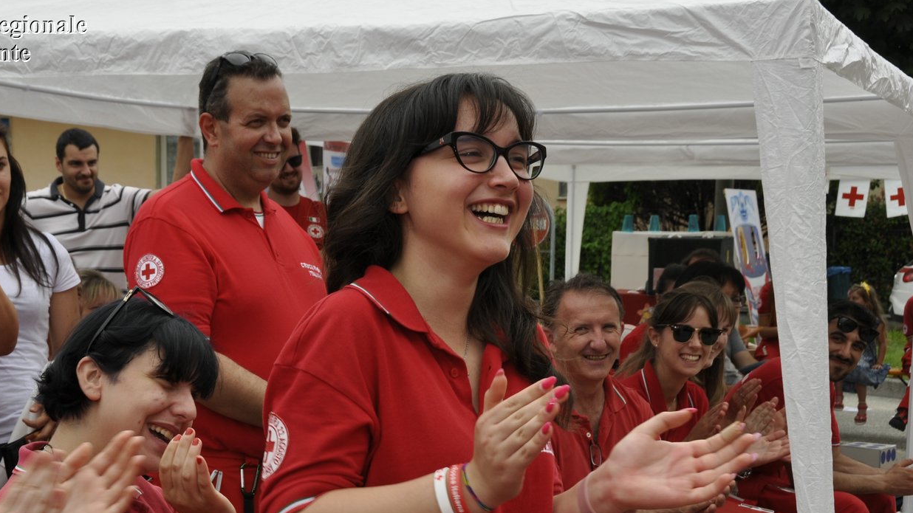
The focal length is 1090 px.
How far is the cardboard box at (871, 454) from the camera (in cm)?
557.8
